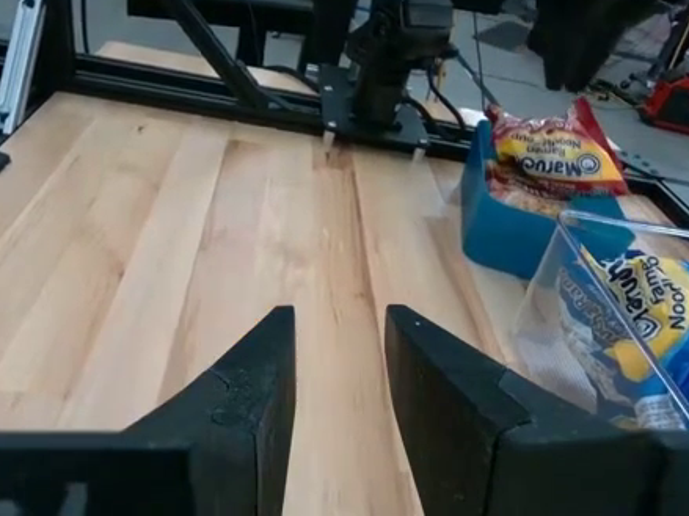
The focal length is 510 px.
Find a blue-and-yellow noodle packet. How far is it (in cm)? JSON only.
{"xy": [655, 283], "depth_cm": 29.3}
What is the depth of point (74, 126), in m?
0.505
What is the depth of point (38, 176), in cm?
42.9
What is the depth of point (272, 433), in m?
0.071
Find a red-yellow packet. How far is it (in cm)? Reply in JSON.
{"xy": [557, 148], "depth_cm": 42.0}
